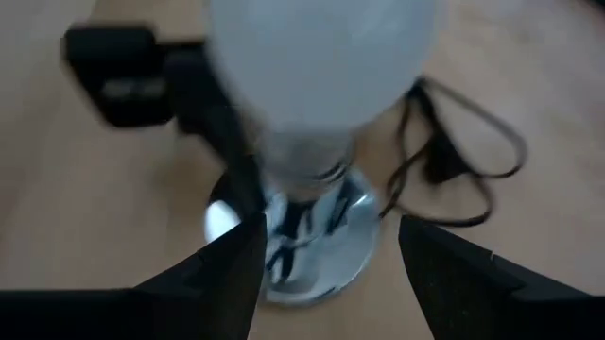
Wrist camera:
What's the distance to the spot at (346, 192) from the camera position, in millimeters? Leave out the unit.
221

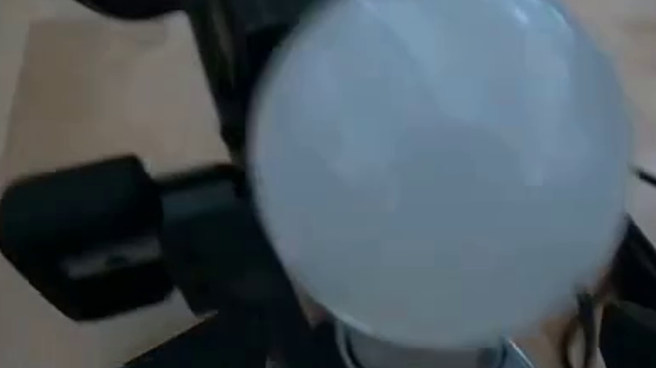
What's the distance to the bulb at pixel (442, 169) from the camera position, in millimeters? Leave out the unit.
77

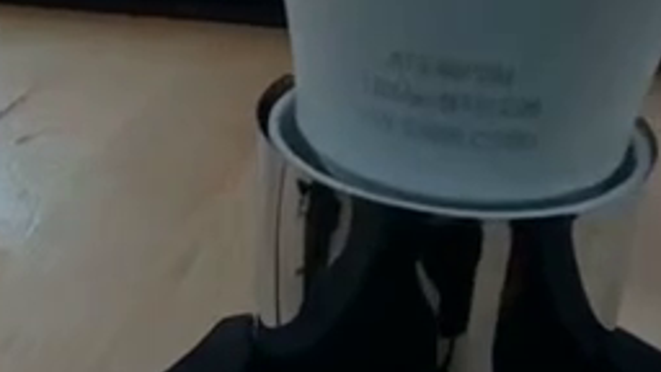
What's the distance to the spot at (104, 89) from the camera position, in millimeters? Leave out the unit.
343

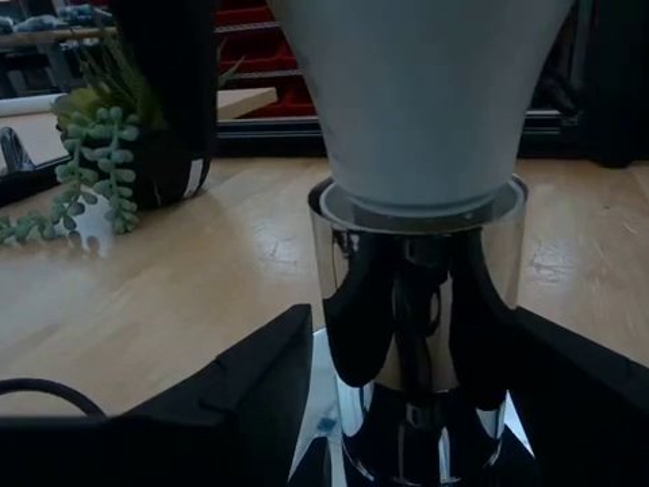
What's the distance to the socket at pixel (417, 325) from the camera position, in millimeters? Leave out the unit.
79

